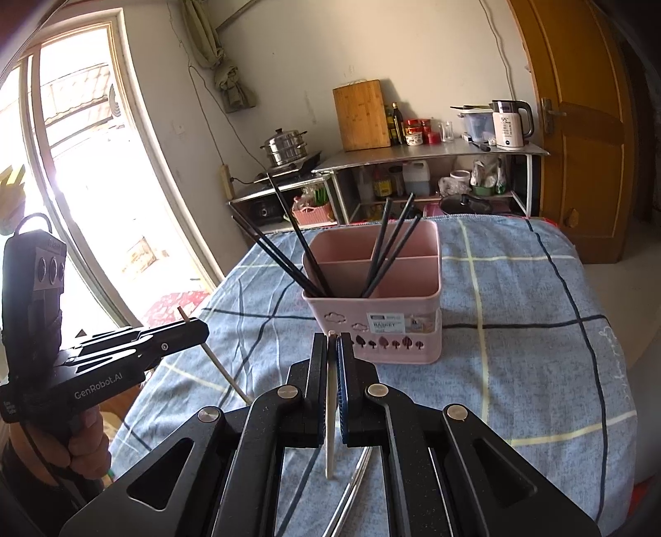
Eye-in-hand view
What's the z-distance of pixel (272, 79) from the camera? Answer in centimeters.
133 centimeters

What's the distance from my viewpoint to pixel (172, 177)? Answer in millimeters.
1158 millimeters

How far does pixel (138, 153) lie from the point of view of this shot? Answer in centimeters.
107 centimeters

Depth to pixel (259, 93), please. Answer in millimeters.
1419 millimeters

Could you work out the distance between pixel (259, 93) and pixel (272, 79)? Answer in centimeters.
15 centimeters

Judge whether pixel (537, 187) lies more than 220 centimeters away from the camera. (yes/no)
no

